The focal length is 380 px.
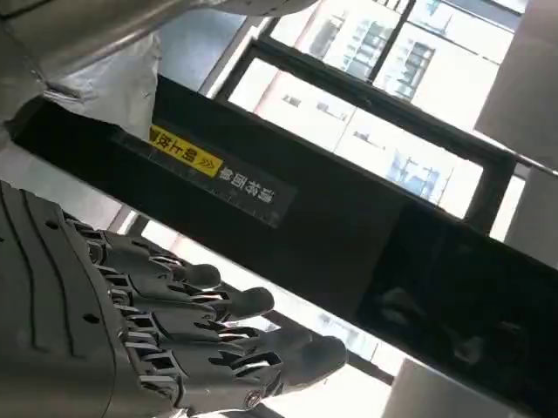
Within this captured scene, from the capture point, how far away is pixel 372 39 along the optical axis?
2771mm

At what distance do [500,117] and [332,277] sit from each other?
2378 millimetres

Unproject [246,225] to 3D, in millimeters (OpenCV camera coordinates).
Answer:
(-32, 15, 358)

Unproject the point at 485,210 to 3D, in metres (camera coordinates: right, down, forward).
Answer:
(1.245, 0.009, 2.361)

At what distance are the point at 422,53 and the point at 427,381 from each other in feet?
7.149

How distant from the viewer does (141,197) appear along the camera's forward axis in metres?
0.359

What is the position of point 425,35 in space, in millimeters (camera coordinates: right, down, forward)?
(1043, -1251, 2776)

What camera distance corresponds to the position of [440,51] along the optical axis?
2771 millimetres

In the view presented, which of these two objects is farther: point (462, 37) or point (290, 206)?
point (462, 37)

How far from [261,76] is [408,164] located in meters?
1.237

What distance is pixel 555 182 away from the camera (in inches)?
85.84

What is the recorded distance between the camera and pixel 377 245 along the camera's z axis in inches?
14.24

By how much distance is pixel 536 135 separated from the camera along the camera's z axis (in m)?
2.230

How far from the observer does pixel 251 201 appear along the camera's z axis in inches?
14.30

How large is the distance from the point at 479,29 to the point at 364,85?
0.980 m

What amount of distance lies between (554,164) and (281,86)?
5.767 ft

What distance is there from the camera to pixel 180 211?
35.8cm

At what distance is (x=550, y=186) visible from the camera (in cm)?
217.9

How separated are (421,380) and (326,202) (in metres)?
1.997

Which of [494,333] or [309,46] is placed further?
[309,46]

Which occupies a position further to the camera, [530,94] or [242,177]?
[530,94]
